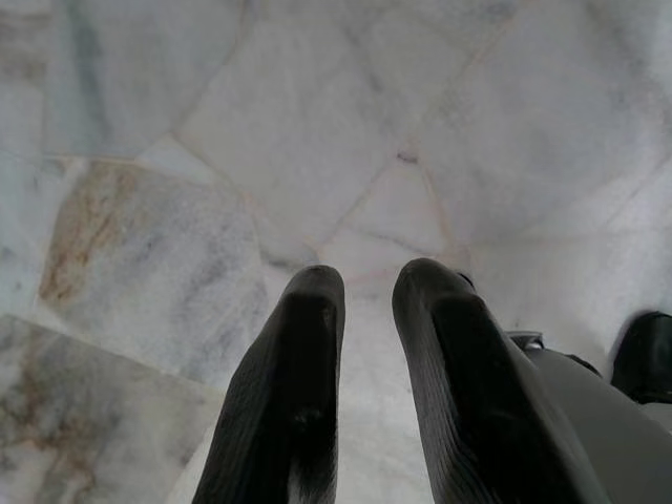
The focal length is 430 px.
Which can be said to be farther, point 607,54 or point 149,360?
point 149,360

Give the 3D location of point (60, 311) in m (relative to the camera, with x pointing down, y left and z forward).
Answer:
(0.106, 0.488, 0.749)

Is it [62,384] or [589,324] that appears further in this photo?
[62,384]

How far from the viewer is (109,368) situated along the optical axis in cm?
73.7

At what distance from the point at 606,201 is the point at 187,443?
767 mm

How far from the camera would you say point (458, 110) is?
639 mm

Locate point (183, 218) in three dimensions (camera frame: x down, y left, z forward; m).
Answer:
(-0.054, 0.256, 0.710)

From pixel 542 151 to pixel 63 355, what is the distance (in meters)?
0.862

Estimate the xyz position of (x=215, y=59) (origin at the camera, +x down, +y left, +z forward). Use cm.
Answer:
(-31.3, 19.8, 69.4)

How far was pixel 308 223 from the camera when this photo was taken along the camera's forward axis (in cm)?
67.7

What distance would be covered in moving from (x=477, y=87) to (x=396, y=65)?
0.126 m

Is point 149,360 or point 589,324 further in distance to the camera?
point 149,360

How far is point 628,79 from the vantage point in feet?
2.004

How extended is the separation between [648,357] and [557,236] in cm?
21.5

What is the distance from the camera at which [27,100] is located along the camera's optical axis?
76.1 cm

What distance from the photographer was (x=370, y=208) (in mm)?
662

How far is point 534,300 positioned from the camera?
63.3cm

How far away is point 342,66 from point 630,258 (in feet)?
1.696

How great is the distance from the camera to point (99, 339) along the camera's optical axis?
0.739 m

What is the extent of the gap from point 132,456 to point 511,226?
2.413 ft

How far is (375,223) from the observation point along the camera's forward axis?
0.661 metres
